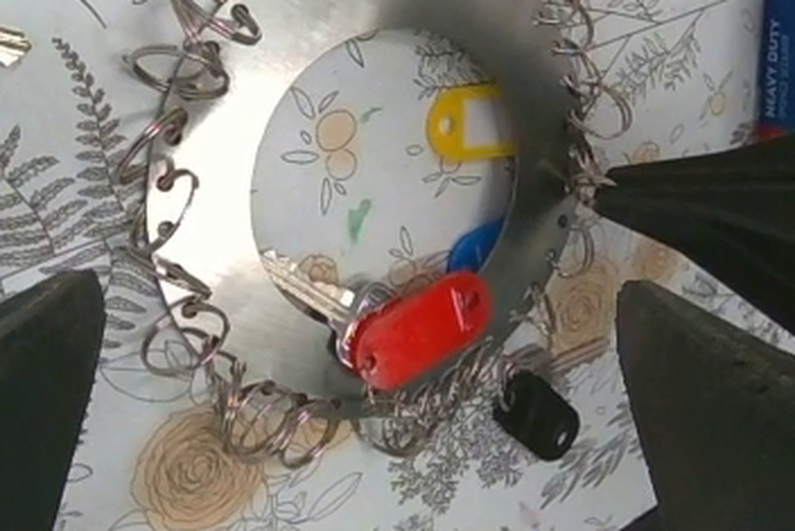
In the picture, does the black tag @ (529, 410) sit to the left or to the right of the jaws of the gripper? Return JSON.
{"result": "right"}
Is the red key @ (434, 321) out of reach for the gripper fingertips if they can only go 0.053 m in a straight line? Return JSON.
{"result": true}
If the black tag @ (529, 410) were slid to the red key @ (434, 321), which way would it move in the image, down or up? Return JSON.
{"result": "up"}
